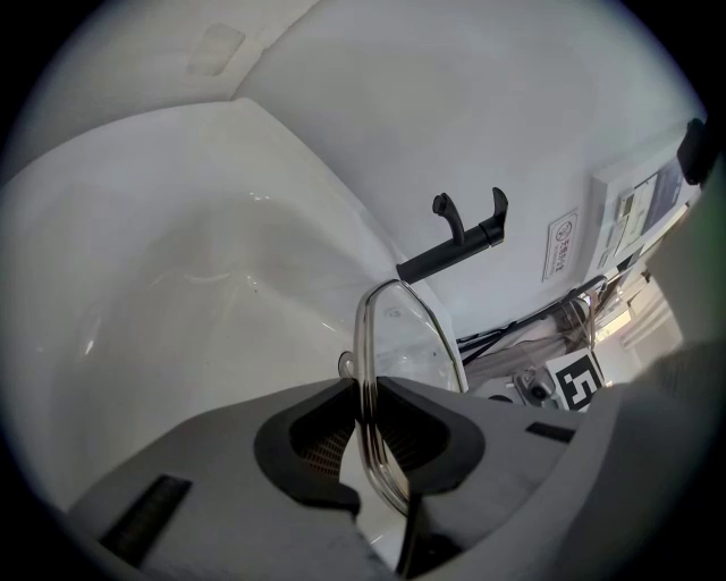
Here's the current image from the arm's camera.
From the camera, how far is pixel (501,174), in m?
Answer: 0.230 m
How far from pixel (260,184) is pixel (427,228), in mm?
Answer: 297 mm
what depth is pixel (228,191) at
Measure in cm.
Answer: 10.2 cm
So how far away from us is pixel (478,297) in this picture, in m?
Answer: 0.486 m
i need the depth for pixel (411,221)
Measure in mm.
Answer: 310 mm
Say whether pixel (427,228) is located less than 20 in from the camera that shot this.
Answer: Yes
